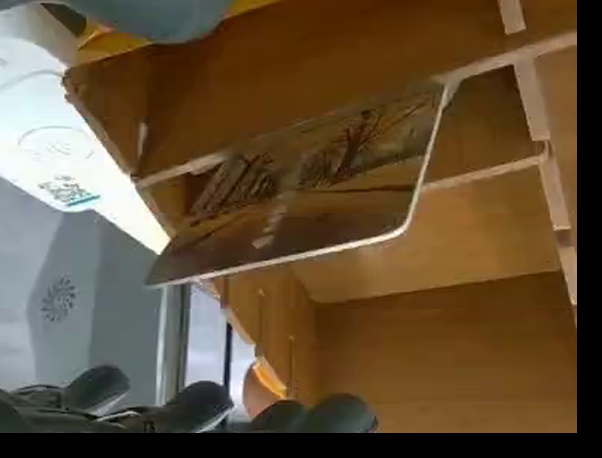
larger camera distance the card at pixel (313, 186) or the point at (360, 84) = the point at (360, 84)
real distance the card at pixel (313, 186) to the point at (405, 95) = 30 mm
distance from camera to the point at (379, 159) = 125 mm
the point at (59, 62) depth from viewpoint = 208 mm
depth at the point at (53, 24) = 202 mm
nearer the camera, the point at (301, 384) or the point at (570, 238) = the point at (570, 238)
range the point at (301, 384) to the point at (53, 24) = 152 mm
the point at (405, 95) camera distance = 142 mm
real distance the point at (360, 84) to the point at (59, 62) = 110 mm
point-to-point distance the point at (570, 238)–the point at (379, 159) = 63 mm
